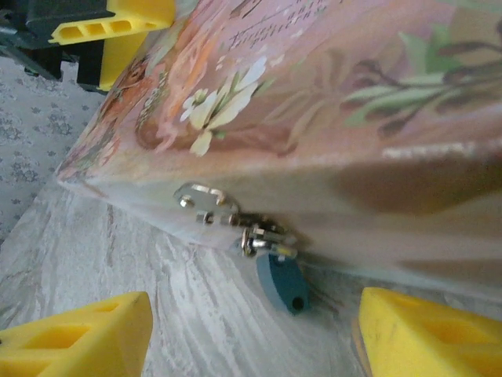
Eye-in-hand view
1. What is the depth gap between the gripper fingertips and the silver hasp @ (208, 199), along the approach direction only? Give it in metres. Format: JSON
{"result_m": 0.007}
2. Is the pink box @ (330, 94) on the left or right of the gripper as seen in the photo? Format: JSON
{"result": "right"}
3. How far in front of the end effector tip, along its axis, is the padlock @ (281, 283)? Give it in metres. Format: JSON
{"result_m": 0.021}
